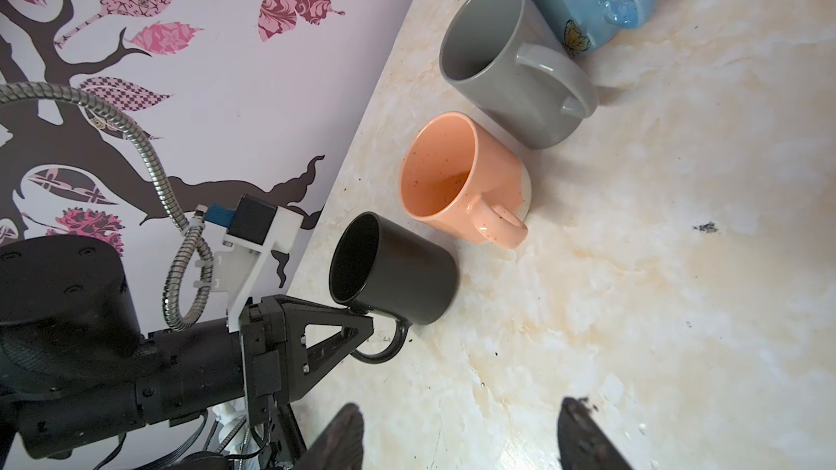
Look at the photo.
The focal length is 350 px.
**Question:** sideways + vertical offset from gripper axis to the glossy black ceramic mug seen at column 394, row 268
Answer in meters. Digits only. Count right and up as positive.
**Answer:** -0.052, -0.082

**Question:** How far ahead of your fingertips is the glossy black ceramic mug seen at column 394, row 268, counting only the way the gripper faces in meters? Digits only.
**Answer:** 0.190

